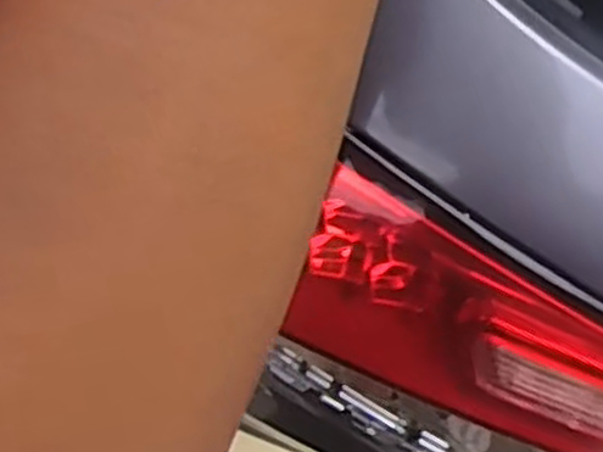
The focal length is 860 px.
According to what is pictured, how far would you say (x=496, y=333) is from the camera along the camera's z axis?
32.6 cm

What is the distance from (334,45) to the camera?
17.1cm

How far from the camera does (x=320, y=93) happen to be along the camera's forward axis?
0.17m

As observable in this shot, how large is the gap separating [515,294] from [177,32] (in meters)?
0.21

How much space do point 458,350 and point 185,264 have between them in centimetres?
19.4

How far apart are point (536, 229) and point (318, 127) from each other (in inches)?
13.69

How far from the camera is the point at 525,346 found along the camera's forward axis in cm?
32.9

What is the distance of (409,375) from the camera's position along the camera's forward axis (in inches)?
14.61

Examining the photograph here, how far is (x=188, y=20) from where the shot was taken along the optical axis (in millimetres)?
149

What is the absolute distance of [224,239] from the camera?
0.17 meters

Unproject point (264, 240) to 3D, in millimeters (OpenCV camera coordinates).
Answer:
(-8, 3, 174)

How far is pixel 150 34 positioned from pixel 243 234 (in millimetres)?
44

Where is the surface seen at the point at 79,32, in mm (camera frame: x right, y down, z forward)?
(-39, -35, 149)

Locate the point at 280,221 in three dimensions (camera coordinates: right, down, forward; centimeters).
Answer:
(-0.4, -0.1, 17.4)

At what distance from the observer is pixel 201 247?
0.17 m

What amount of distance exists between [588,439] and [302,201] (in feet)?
0.76

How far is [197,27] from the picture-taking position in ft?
0.49
